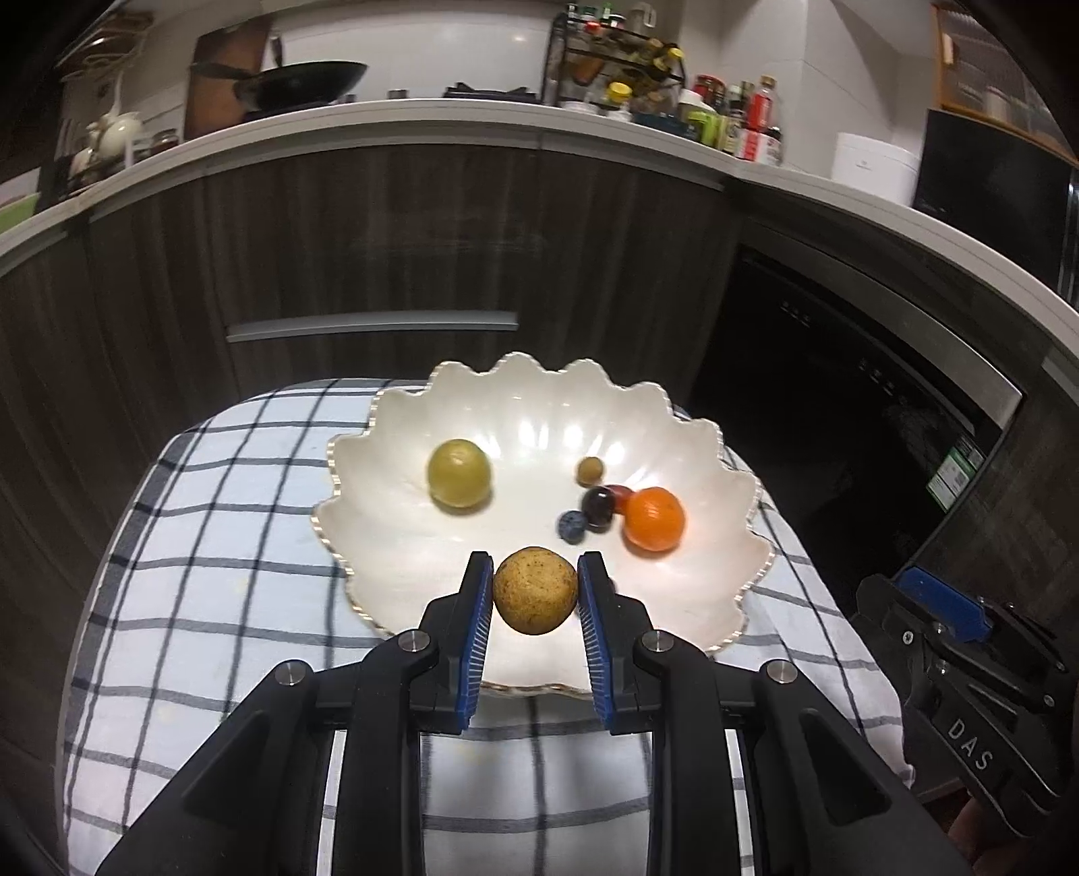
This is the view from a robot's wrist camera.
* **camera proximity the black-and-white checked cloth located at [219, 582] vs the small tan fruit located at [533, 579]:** the small tan fruit
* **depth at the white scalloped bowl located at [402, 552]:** 26 centimetres
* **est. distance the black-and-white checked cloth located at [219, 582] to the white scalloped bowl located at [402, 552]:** 14 centimetres
